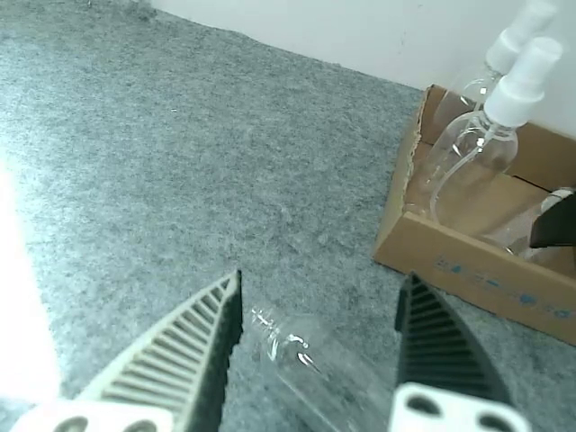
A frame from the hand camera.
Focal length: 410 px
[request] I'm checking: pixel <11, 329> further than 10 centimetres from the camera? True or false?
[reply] True.
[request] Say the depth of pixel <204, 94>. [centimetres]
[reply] Around 38.0 centimetres.
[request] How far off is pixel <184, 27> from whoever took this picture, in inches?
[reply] Close to 17.3 inches.
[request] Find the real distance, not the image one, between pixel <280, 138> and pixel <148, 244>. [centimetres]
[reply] Best guess: 15.6 centimetres.
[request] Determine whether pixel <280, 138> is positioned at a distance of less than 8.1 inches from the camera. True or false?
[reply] False.
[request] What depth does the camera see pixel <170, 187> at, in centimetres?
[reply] That's 30.0 centimetres.
